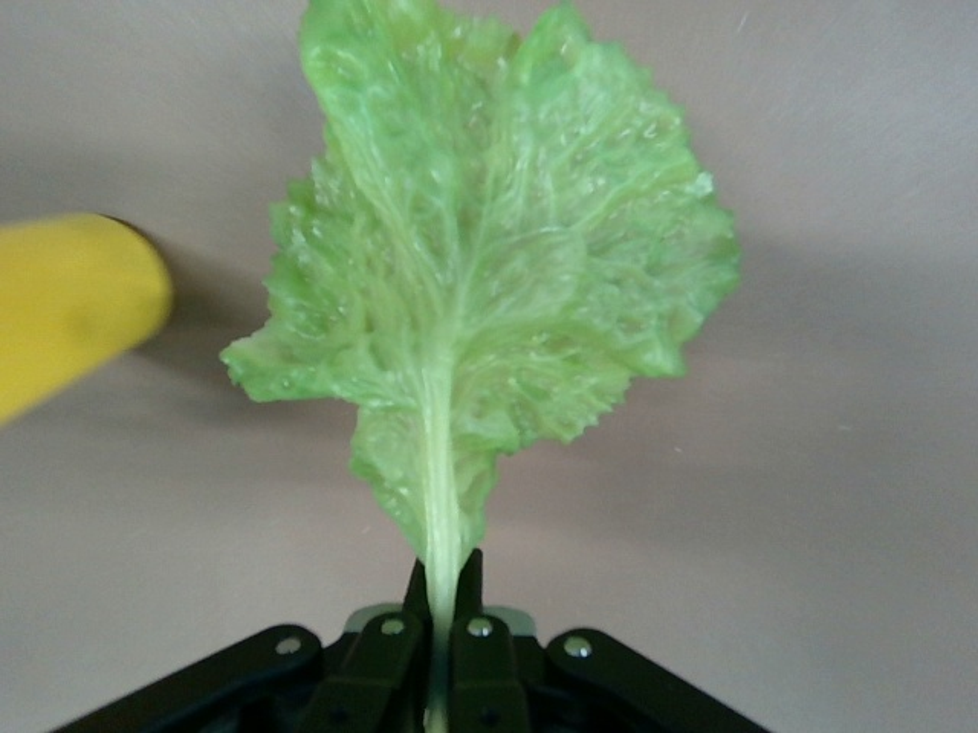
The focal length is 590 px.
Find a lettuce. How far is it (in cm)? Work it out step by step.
Pixel: (505, 237)
Endpoints: (314, 397), (618, 46)
Span in pixels = √((618 - 314)² + (397 - 46)²) = 464 px
Actual span ≈ 10.7 cm
Depth = focal length × actual span / span in pixels = 590 × 10.7 / 464 = 13.6 cm
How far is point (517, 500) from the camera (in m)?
0.24
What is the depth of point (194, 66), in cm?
18.6
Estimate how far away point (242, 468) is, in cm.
24.1
